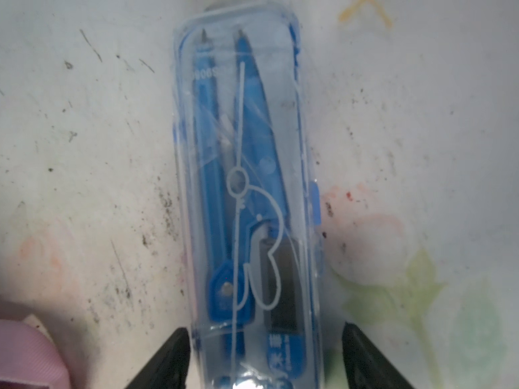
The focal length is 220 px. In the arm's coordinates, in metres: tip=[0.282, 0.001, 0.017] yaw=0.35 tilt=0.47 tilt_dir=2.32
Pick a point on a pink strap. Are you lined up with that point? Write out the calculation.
Pink strap: pixel (0, 350)
Spot straight below the gripper: (260, 338)
Error right in the picture ≈ -0.119 m
Error up in the picture ≈ -0.011 m
Picture right, in the arm's axes = (cos(yaw), sin(yaw)) = (cos(0.35), sin(0.35)) = (0.939, 0.343)
Picture up, in the arm's axes = (-sin(yaw), cos(yaw)) = (-0.343, 0.939)
Move = error right · picture right + error up · picture up = -0.119 · (0.939, 0.343) + (-0.011) · (-0.343, 0.939) = (-0.108, -0.051) m
New position = tip + move = (0.282, 0.001) + (-0.108, -0.051) = (0.174, -0.050) m
Length of the move = √((-0.108)² + (-0.051)²) = 0.119 m
Lined up (within 0.02 m)? 0.119 ≥ 0.02, so no
